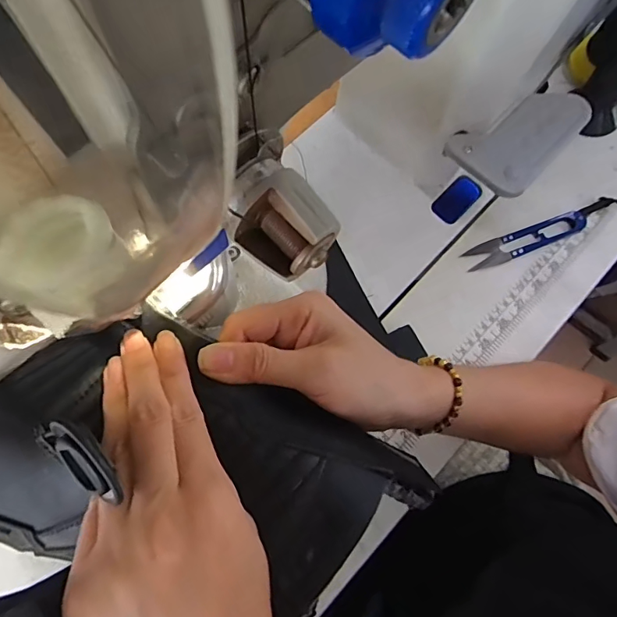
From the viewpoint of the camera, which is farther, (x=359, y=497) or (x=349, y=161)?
(x=349, y=161)

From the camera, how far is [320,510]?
213 mm

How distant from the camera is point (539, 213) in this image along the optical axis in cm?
49.0

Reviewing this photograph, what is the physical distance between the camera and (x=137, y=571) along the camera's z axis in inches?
6.26

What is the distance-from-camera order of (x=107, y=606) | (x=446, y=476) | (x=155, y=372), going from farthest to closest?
1. (x=446, y=476)
2. (x=155, y=372)
3. (x=107, y=606)

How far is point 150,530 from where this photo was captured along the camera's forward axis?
16.3 cm

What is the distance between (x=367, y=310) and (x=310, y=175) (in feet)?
0.46

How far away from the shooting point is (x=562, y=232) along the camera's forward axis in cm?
45.5

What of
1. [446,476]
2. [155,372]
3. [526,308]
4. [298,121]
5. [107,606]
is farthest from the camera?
[446,476]

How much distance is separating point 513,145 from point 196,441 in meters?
0.32

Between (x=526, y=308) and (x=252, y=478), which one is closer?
(x=252, y=478)

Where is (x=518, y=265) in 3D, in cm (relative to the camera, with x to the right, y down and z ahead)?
(19.7, -4.1, 44.4)

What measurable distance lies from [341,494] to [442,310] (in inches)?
9.91

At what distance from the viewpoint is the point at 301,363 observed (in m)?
0.22

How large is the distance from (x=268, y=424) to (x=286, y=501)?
35 mm

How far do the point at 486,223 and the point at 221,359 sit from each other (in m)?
0.33

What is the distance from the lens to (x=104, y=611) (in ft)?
0.52

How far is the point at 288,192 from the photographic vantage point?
3.91 inches

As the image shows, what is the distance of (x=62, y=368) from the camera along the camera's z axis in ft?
0.76

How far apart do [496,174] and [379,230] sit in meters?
0.13

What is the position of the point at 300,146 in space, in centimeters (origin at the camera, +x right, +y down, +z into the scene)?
(-0.8, -16.1, 46.4)

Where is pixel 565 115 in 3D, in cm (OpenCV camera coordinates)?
(20.9, -15.7, 37.9)

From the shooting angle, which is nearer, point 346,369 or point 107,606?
point 107,606
